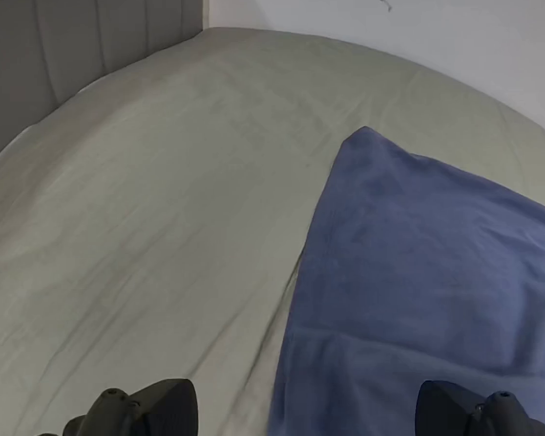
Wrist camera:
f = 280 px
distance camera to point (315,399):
139 millimeters
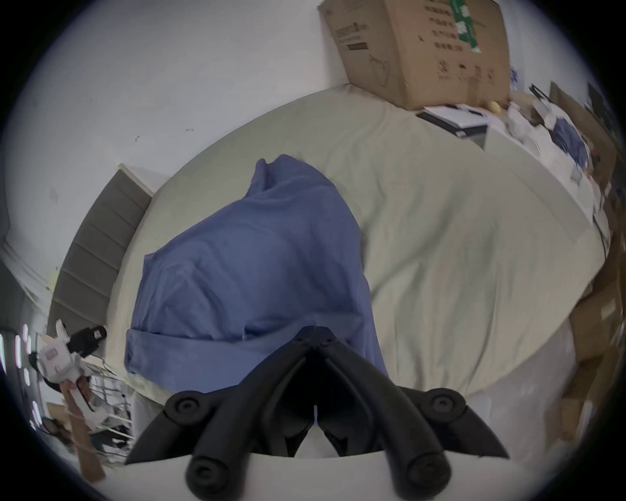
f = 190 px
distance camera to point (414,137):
320 millimeters
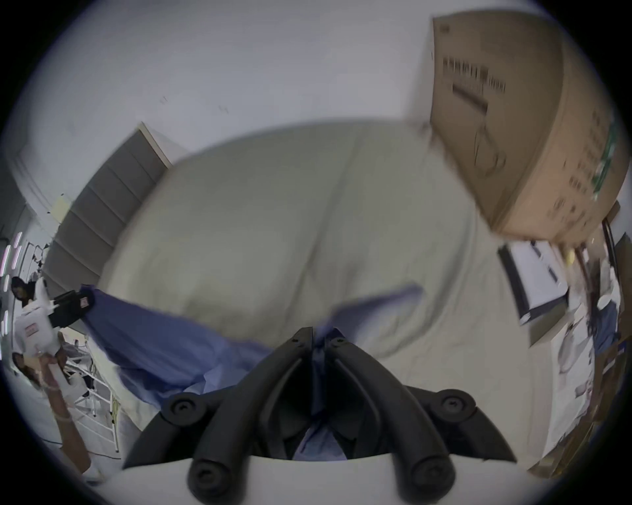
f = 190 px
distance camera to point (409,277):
300 millimeters
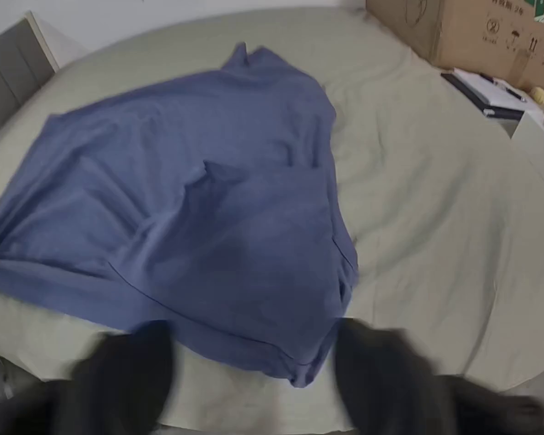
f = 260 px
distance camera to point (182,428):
159 millimeters
